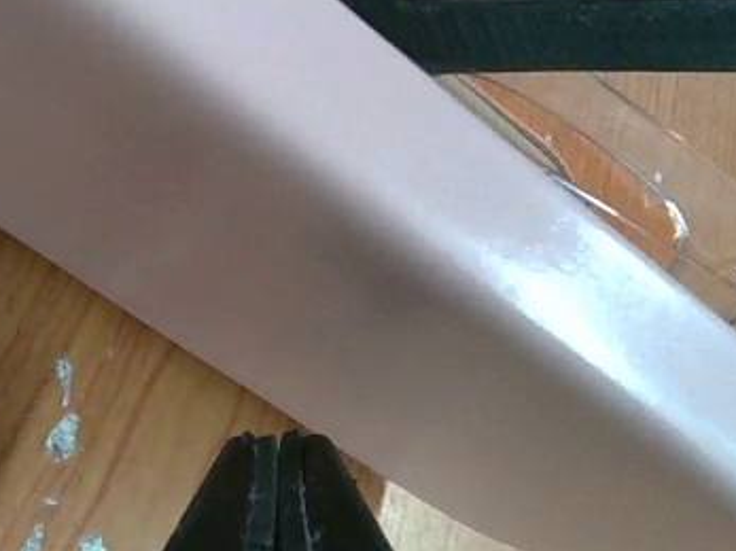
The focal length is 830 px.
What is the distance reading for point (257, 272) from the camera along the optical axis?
3.17 inches

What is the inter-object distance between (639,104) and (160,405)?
16.5 centimetres

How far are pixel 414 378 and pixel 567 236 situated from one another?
0.02m

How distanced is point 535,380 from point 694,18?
0.191ft

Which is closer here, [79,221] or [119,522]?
[79,221]

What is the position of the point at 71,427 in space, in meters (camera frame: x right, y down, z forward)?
(-0.045, 0.023, 0.124)

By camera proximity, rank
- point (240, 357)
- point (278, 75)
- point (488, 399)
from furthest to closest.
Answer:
point (240, 357), point (488, 399), point (278, 75)

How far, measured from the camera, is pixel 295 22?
2.35 inches

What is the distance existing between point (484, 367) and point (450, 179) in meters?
0.02

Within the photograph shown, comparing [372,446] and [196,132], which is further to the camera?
[372,446]

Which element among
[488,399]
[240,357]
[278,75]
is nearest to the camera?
[278,75]

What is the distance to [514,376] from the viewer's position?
0.07 metres

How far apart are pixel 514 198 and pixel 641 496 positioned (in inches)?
1.43

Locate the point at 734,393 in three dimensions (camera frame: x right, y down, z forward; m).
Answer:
(0.032, 0.010, 0.078)

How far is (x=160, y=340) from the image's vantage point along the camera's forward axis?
136 mm

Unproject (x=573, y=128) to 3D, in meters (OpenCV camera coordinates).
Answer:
(0.052, -0.038, 0.215)

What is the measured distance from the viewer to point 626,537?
99 millimetres

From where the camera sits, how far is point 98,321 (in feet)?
0.43

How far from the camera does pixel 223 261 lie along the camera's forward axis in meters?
0.08

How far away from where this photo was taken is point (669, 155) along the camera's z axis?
0.24 meters

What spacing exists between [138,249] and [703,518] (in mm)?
62

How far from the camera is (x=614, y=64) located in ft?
0.36

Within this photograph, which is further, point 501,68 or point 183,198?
point 501,68
